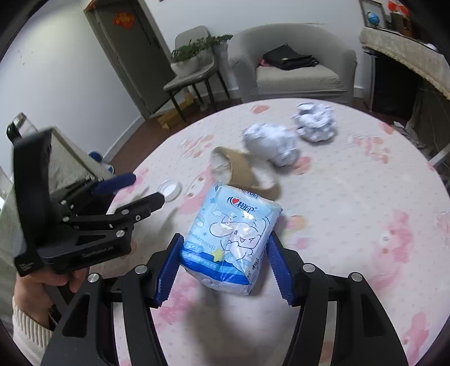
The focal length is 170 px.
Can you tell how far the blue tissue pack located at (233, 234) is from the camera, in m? 0.105 m.
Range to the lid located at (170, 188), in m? 0.211 m.
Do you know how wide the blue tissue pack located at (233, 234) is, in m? 0.051 m.
